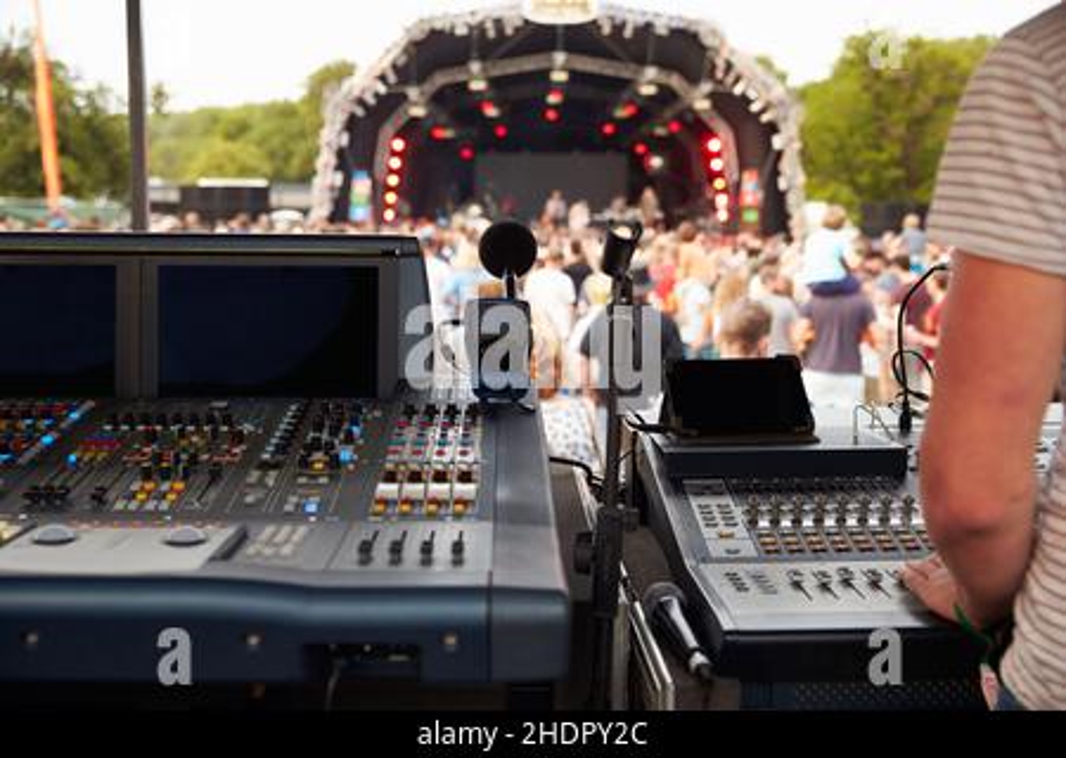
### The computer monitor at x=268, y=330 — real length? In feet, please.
1.0

